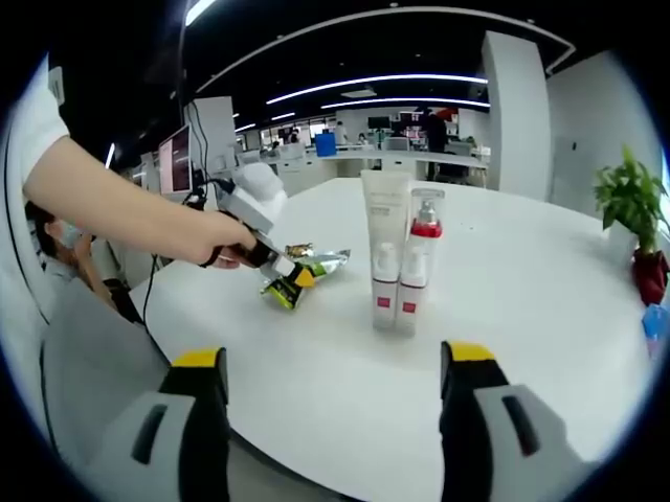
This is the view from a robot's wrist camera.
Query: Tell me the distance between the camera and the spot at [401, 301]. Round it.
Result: Around 9 inches
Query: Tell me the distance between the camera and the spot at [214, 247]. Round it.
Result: Around 9 inches
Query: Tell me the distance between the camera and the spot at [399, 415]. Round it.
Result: Around 6 inches
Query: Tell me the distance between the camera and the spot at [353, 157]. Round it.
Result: Around 101 inches
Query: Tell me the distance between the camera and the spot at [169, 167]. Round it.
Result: Around 24 inches
